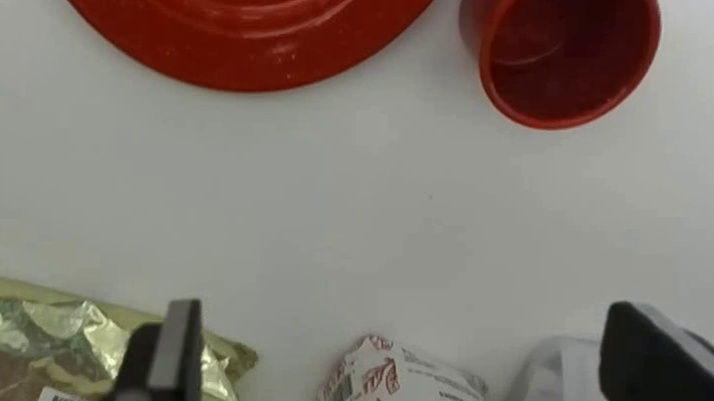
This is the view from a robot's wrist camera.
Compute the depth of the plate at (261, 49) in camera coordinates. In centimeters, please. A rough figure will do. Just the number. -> 47
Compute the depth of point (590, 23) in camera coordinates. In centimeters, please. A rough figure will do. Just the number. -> 48
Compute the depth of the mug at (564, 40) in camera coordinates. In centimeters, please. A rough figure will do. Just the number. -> 49
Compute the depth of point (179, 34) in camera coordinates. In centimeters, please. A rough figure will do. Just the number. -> 45
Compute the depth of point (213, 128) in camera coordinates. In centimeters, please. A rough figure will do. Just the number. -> 50
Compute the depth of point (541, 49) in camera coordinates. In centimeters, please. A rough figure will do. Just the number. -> 49
